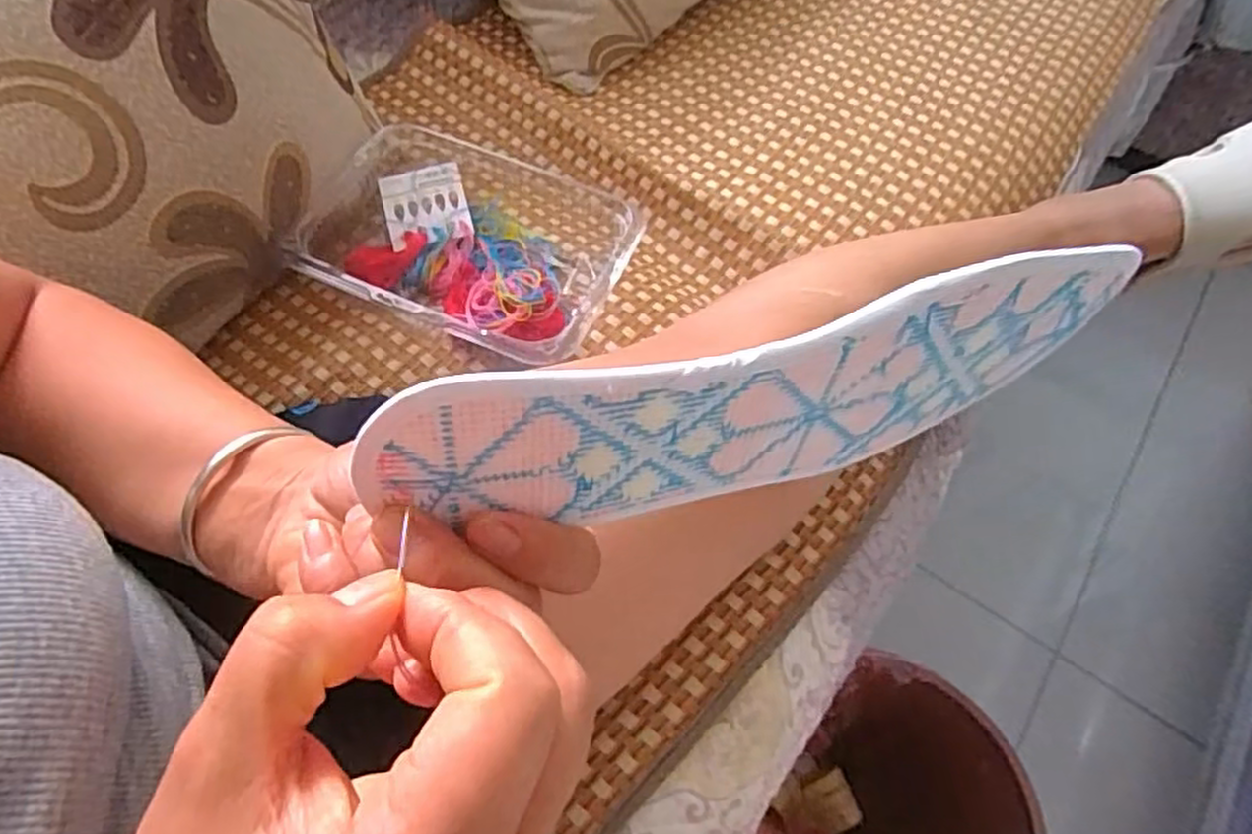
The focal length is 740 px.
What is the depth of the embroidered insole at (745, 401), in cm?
21.5
